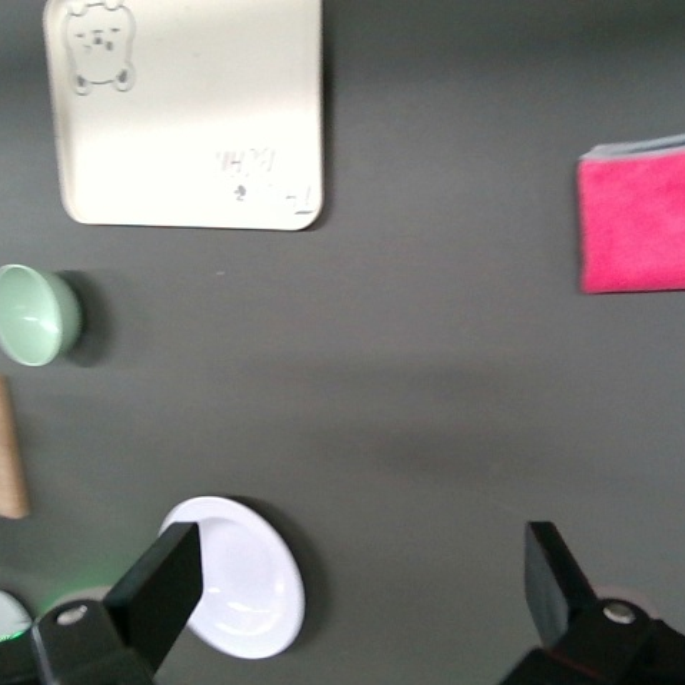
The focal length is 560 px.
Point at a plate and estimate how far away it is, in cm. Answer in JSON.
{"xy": [249, 614], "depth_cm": 71.7}
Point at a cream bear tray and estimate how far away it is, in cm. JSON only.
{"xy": [186, 103], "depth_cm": 61.9}
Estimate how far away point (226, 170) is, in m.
0.615
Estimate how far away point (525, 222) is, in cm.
50.3
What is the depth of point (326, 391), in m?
0.625
